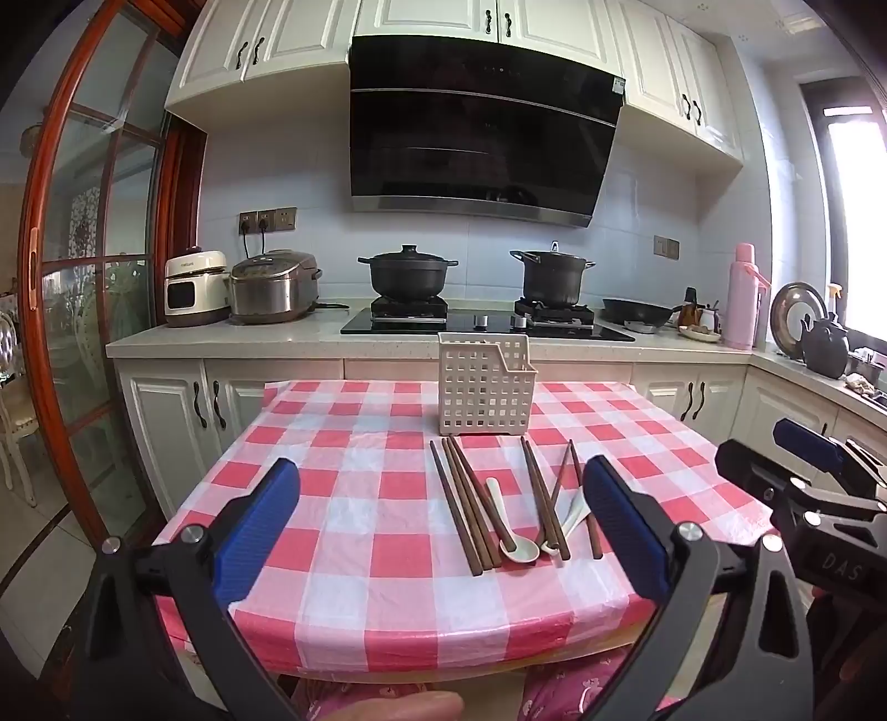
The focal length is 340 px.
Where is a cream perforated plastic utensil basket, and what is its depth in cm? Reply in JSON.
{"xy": [485, 371], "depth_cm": 49.7}
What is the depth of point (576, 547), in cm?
29.2
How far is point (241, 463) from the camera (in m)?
0.404
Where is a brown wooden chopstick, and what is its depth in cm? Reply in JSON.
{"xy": [472, 559], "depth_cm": 27.8}
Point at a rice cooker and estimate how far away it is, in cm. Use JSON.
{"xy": [195, 299], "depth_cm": 86.1}
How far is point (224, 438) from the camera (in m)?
0.781
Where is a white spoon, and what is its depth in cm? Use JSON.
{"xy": [528, 552], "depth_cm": 28.4}
